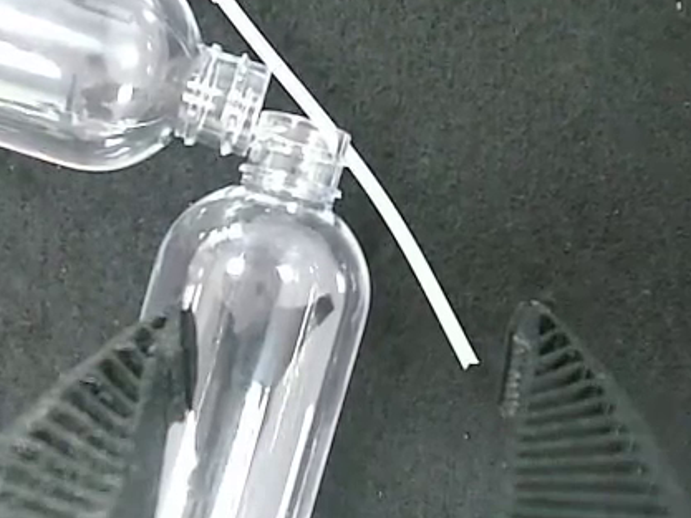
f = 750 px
Q1. Estimate the camera's range to the point at column 367, row 189. (in mm) Format: JSON
A1. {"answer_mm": 167}

Q2. Which of the point at column 676, row 287 and the point at column 159, row 5 is at the greater distance from the camera? Format: JSON
A2. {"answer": "point at column 676, row 287"}

Q3. How far from the camera would you say the capless bottle located at column 254, row 323 is in mm? Format: JSON
A3. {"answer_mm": 134}

Q4. Tell me how far into the scene the point at column 318, row 351 sits, measured from the camera. (in mm) Format: JSON
A4. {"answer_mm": 135}

